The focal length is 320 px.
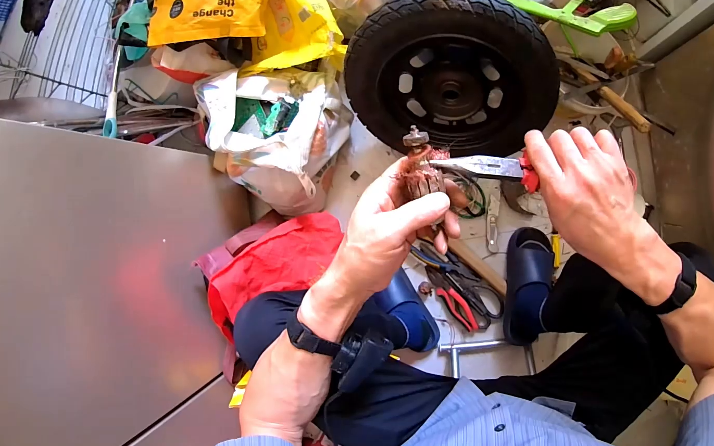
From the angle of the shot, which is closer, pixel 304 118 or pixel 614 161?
pixel 614 161

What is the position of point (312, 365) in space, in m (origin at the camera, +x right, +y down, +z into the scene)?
(-0.050, 0.146, 0.305)

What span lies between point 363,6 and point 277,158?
0.37m

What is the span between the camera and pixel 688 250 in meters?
0.25

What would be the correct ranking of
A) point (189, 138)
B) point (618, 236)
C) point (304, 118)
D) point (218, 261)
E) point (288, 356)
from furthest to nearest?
point (189, 138), point (304, 118), point (218, 261), point (288, 356), point (618, 236)

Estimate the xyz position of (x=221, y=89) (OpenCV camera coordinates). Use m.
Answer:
(-0.300, -0.276, 0.603)

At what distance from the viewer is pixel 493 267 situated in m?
0.72

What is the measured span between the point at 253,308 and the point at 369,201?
8.83 inches

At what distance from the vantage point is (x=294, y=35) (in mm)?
630

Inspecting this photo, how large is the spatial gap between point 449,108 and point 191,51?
584 mm

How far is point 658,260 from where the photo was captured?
19.3 centimetres

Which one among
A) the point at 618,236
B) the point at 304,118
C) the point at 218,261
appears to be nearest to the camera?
the point at 618,236

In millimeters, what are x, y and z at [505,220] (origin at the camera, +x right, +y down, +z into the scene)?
(343, -2, 689)

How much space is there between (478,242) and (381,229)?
1.732 ft

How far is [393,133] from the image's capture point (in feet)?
2.01

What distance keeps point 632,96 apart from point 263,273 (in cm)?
93.5

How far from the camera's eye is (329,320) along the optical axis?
29.5cm

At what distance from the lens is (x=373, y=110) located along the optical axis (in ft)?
1.93

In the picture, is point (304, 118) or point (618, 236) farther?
point (304, 118)

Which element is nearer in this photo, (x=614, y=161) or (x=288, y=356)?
(x=614, y=161)

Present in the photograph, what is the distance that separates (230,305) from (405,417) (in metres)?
0.30

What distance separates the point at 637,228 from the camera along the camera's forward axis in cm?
20.4

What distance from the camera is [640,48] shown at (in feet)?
1.54
